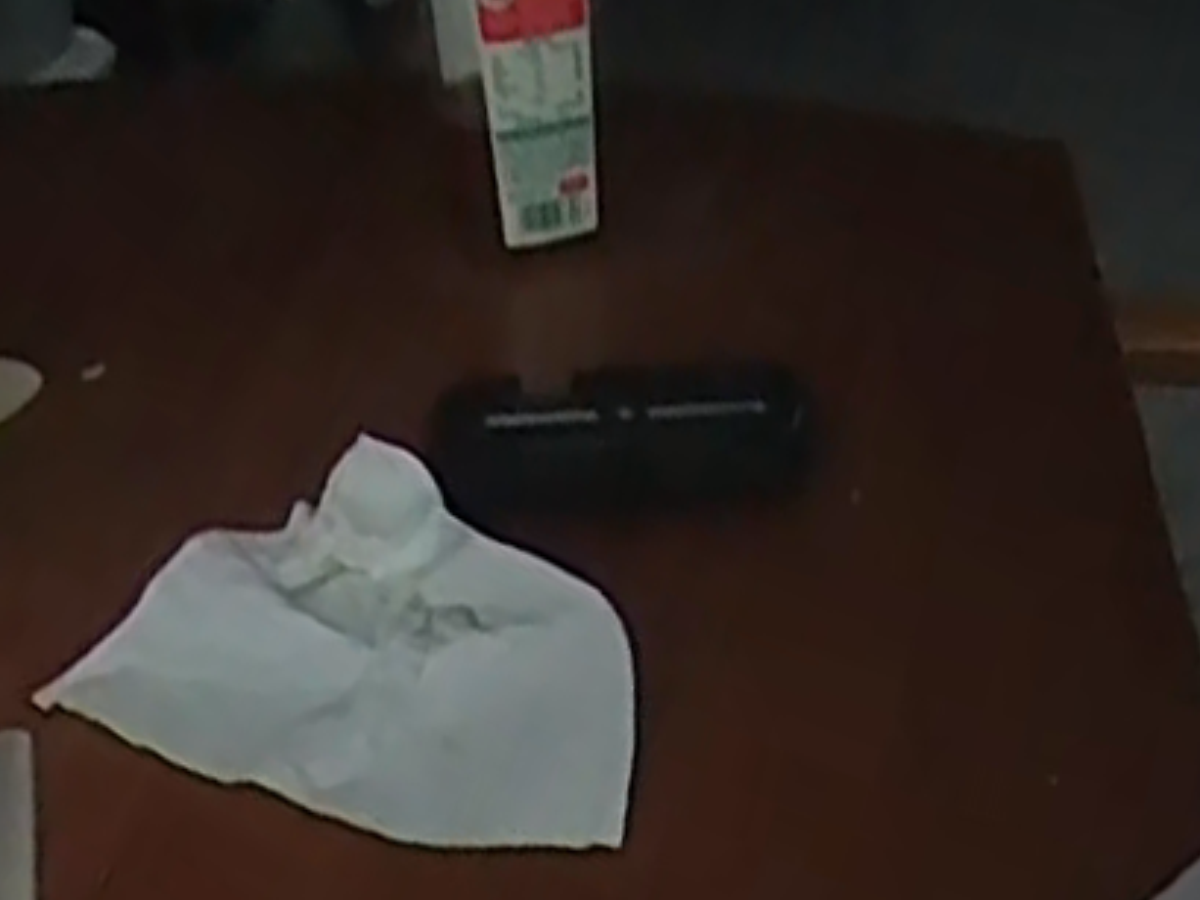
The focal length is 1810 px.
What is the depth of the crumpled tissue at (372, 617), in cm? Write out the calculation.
Edges: (75, 662), (622, 844)
Real size ≈ 14.2 cm
Apparent size = sqrt((622 - 75)^2 + (844 - 662)^2) = 576 px
Depth = focal length * real size / apparent size = 1810 * 14.2 / 576 = 44.6 cm
